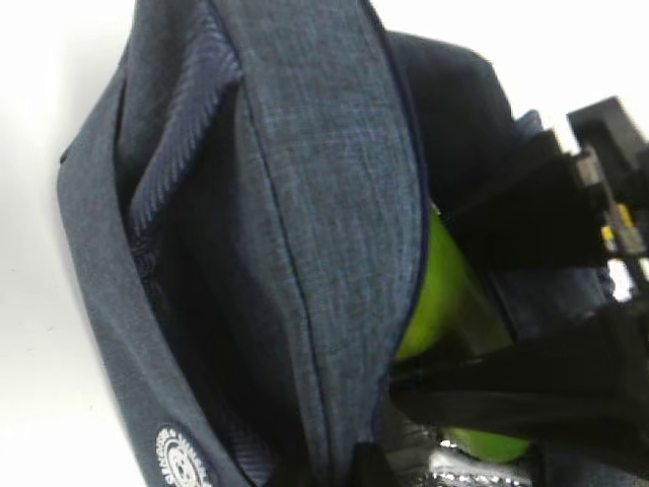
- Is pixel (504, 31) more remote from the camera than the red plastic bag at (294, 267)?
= not in the image
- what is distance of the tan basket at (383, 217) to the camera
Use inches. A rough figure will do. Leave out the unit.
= not in view
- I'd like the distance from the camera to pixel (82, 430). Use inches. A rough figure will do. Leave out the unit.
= 10
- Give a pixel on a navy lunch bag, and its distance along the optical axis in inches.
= (305, 203), 5 in
